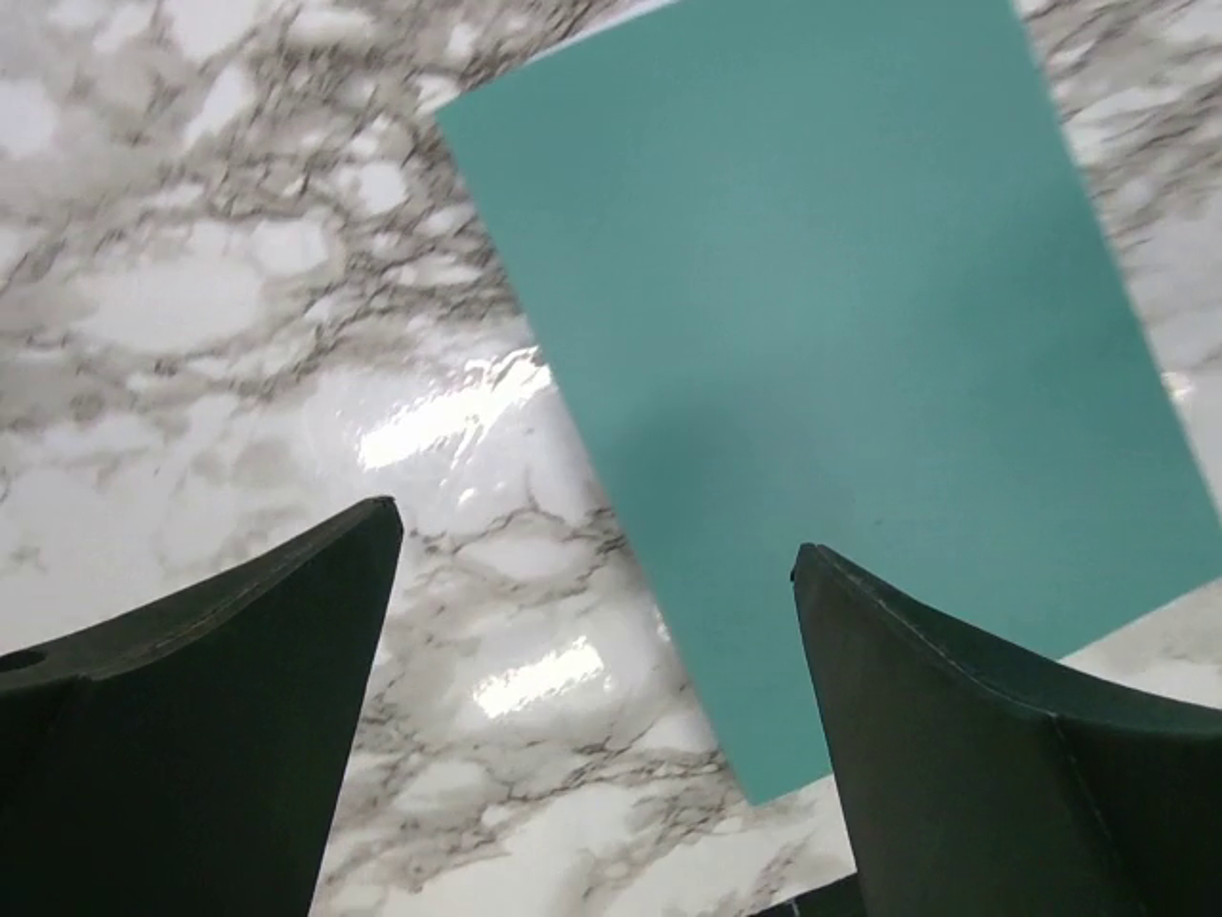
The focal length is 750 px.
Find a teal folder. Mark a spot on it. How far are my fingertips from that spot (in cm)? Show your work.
Where the fingertips would meet: at (583, 562), depth ≈ 14.9 cm
Teal folder: at (795, 230), depth ≈ 31.2 cm
Ahead = object depth − fingertip depth = 31.2 − 14.9 = 16.3 cm
Right of the fingertips ≈ 8.1 cm
Down from the fingertips ≈ -11.8 cm
Total distance = √(ahead² + right² + down²) = √(16.3² + 8.1² + (-11.8)²) = 21.7 cm
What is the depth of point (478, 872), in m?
0.33
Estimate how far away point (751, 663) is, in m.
0.33
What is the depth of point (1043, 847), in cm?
6.4
